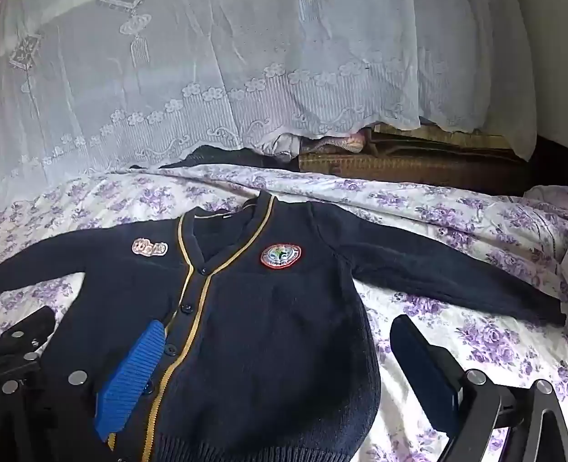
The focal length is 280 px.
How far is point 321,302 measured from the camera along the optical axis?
250 mm

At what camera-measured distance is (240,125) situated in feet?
2.202

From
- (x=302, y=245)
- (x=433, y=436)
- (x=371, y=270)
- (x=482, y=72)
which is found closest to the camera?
(x=433, y=436)

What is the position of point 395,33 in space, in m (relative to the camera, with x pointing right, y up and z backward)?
(0.254, 0.451, -0.485)

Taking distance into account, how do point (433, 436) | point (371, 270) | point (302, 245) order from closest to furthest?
point (433, 436) < point (371, 270) < point (302, 245)

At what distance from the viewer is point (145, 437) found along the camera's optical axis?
0.430 feet

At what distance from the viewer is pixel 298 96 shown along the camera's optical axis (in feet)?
1.989

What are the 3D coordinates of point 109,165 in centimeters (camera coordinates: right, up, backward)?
(-53.4, 20.6, -72.5)

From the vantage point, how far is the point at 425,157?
62.6cm

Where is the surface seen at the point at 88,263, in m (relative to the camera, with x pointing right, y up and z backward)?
(-0.251, -0.040, -0.297)

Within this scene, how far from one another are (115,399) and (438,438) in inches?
7.34

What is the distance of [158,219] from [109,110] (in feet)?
1.595

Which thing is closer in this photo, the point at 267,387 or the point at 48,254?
the point at 267,387

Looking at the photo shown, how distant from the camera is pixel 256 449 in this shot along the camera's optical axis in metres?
0.124

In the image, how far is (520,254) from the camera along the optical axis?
282 mm

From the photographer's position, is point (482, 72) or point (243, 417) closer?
point (243, 417)

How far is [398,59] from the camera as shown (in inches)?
19.98

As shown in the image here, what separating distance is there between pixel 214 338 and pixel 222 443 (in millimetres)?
95

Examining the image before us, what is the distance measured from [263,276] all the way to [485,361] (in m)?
0.230

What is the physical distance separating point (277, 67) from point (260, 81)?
53mm

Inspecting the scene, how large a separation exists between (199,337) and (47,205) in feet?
2.140

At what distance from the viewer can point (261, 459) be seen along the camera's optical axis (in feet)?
0.382

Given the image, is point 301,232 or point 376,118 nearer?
point 301,232
